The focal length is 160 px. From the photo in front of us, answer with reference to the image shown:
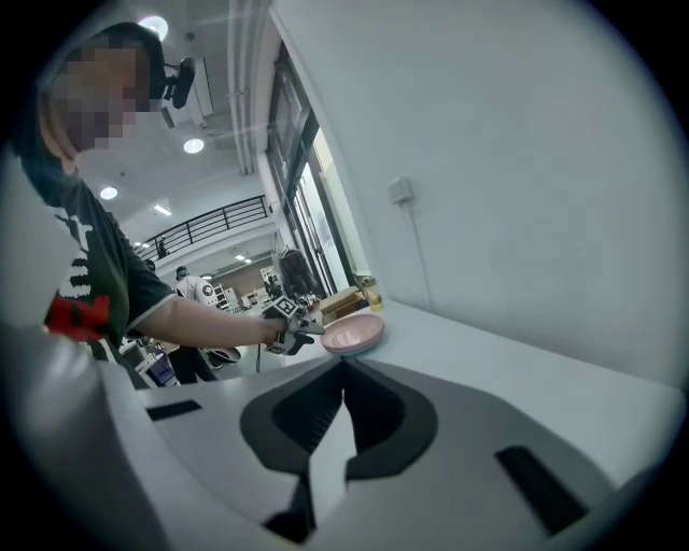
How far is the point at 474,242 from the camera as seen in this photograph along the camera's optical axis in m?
0.413

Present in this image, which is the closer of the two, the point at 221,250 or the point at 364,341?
the point at 364,341

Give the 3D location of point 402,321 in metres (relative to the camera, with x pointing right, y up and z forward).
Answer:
(0.229, -0.188, 0.626)

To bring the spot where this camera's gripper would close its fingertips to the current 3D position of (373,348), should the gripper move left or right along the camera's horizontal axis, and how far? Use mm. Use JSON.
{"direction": "right", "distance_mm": 101}

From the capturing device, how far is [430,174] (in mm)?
448

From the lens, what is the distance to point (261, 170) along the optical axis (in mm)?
3789

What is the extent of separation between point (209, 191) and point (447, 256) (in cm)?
637.0

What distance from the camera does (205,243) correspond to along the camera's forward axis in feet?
12.982

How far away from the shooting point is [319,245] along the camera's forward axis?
2.546m

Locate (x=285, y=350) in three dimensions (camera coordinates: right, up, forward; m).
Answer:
(-0.172, -0.218, 0.429)

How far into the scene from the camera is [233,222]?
14.251ft

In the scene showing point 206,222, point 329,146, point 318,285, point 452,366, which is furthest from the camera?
point 206,222

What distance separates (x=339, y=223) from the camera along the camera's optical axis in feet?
5.942

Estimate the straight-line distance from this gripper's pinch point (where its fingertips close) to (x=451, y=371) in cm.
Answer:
37.5

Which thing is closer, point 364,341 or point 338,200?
point 364,341

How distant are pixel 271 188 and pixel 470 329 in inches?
194.88

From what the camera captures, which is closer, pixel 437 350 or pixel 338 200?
pixel 437 350

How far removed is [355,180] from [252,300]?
5.125 meters

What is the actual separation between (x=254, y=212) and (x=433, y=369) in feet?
19.009

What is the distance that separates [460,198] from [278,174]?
4.561 metres

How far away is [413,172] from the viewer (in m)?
0.496

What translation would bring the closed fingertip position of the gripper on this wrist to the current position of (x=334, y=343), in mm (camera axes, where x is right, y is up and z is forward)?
(-37, -216, 497)

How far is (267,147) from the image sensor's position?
3656 mm

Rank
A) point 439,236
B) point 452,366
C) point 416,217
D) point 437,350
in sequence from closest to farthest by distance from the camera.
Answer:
point 452,366
point 437,350
point 439,236
point 416,217

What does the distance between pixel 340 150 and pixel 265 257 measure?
5263 millimetres

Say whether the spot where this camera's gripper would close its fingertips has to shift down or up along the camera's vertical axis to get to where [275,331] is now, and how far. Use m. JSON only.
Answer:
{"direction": "down", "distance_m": 0.109}

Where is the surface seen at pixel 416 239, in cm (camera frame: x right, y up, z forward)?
(28.1, 14.2, 61.1)
